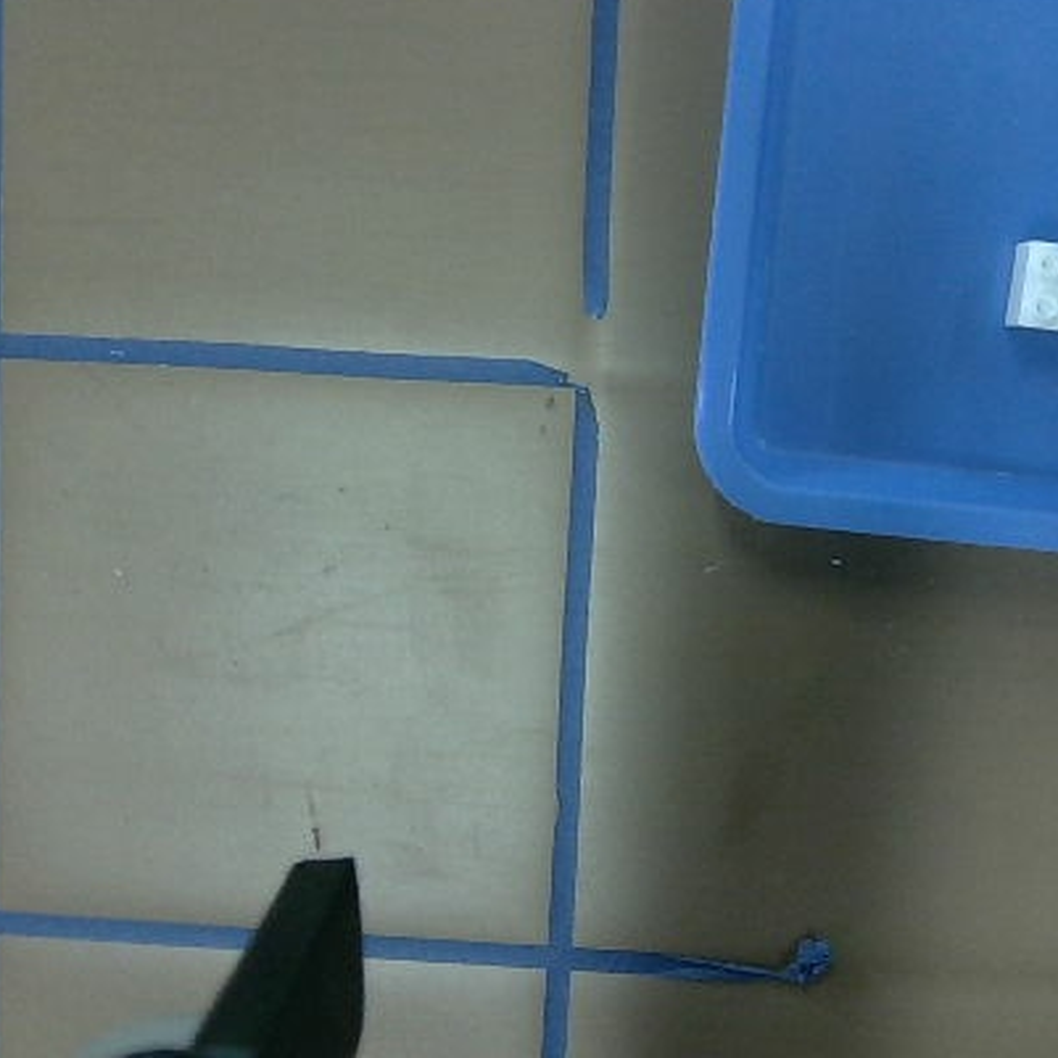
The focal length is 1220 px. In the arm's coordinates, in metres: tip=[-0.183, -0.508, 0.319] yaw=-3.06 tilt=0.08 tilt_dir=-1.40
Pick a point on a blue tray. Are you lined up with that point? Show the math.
Blue tray: pixel (1027, 22)
Where the gripper would land: (689, 542)
Error right in the image ~ 0.134 m
Error up in the image ~ 0.199 m
Image right, in the arm's axes = (cos(yaw), sin(yaw)) = (cos(-3.06), sin(-3.06)) = (-0.997, -0.082)
Image up, in the arm's axes = (-sin(yaw), cos(yaw)) = (0.082, -0.997)
Move = error right * image right + error up * image up = 0.134 * (-0.997, -0.082) + 0.199 * (0.082, -0.997) = (-0.117, -0.209) m
New position = tip + move = (-0.183, -0.508) + (-0.117, -0.209) = (-0.300, -0.717) m
Length of the move = sqrt((-0.117)**2 + (-0.209)**2) = 0.240 m
Lined up (within 0.02 m)? 0.240 >= 0.02, so no
